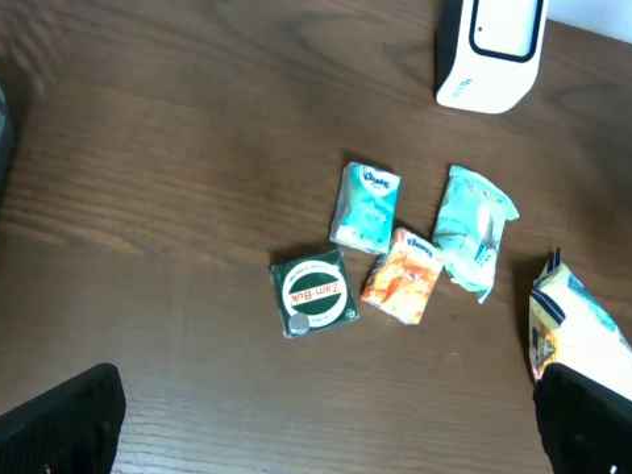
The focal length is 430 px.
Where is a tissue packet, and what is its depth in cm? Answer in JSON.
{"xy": [475, 210], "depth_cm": 40.0}
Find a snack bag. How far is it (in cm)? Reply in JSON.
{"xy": [406, 274], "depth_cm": 37.6}
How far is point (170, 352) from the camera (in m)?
0.352
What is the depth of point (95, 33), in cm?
38.8
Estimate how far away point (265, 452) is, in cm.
35.3
